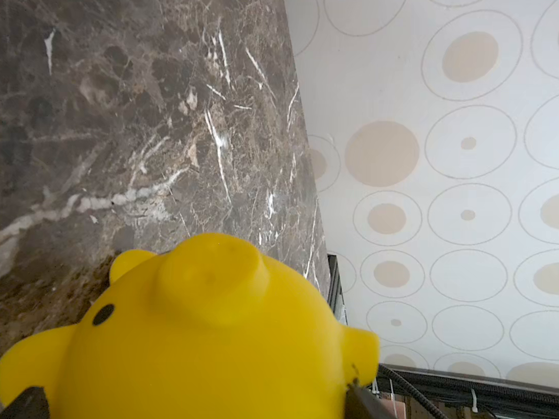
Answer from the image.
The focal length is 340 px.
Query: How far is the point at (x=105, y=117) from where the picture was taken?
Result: ~14.7 cm
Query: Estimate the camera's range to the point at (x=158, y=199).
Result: ~18.2 cm
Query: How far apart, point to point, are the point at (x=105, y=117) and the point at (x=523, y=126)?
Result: ~57.5 cm
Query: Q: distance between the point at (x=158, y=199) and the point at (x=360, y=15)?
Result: ~45.4 cm
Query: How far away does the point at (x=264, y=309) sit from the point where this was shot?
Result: ~9.4 cm
